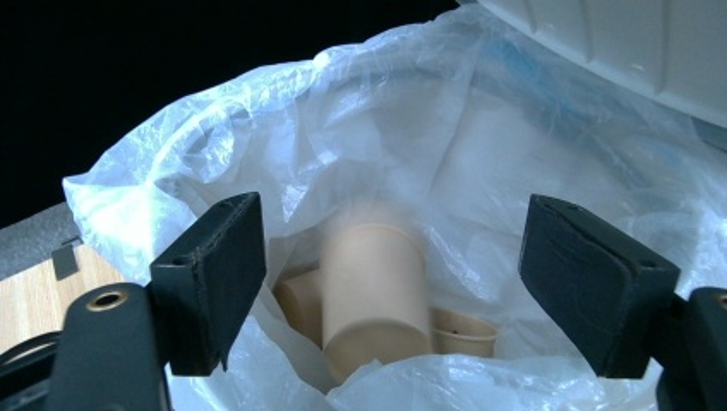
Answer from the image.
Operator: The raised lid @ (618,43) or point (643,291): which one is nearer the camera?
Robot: Point (643,291) is the nearer one.
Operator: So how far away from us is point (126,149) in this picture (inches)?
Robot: Roughly 7.0 in from the viewpoint.
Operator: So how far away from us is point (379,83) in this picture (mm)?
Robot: It's 220 mm away.
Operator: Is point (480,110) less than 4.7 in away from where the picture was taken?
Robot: no
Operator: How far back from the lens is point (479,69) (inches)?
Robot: I'd say 8.4 in.
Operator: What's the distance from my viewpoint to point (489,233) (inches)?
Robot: Its depth is about 9.7 in.
